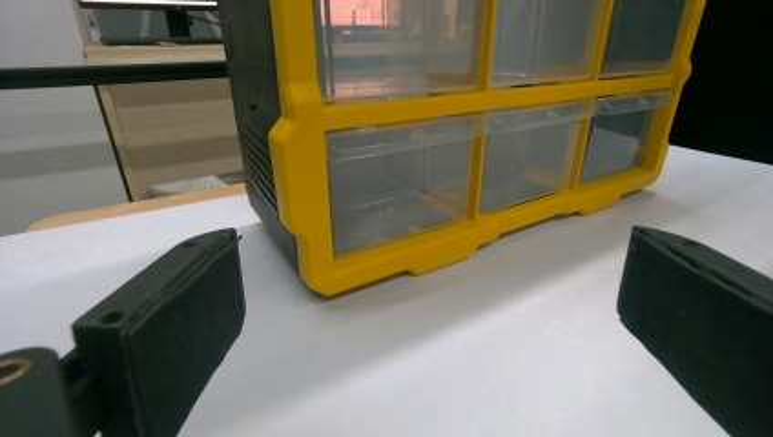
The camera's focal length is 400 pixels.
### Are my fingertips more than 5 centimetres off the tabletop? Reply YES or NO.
YES.

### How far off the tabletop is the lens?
The camera is at 15.4 centimetres.

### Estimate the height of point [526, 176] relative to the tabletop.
It's 4.6 centimetres up.

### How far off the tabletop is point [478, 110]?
It's 10.8 centimetres up.

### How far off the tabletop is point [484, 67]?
Its height is 13.4 centimetres.

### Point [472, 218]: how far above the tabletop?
Its height is 2.7 centimetres.

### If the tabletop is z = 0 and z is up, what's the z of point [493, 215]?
Its height is 2.4 centimetres.

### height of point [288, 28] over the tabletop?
It's 15.7 centimetres up.

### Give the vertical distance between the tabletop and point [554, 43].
Its height is 14.7 centimetres.

